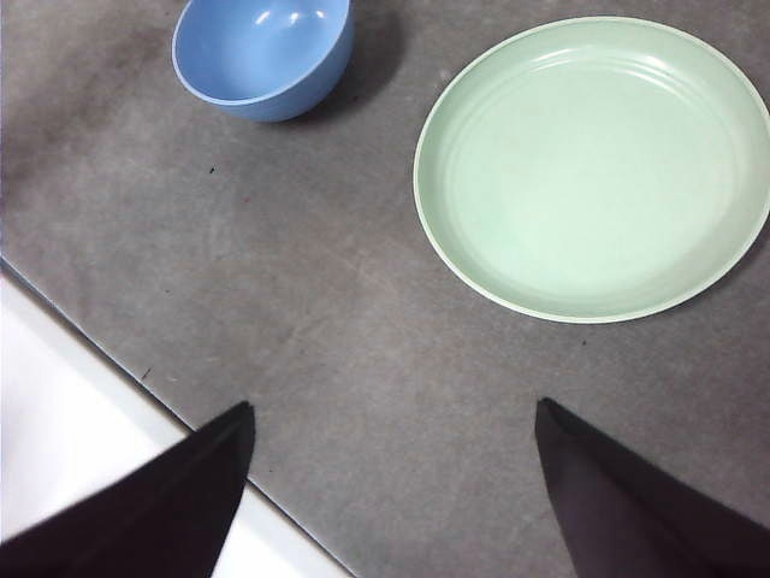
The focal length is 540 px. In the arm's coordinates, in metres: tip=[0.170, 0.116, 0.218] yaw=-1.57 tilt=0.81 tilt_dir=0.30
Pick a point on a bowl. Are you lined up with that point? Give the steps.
Bowl: pixel (262, 54)
Going straight down, the gripper lands at: (498, 475)
Offset right in the picture ≈ -0.161 m
Offset up in the picture ≈ 0.315 m
Picture right, in the arm's axes = (cos(yaw), sin(yaw)) = (cos(-1.57), sin(-1.57)) = (0.001, -1.000)
Picture up, in the arm's axes = (-sin(yaw), cos(yaw)) = (1.000, 0.001)
Move = offset right × picture right + offset up × picture up = -0.161 × (0.001, -1.000) + 0.315 × (1.000, 0.001) = (0.315, 0.161) m
Target = tip + move = (0.170, 0.116) + (0.315, 0.161) = (0.485, 0.277) m
Distance to move = √(0.315² + 0.161²) = 0.354 m
Lined up (within 0.02 m)? 0.354 ≥ 0.02, so no
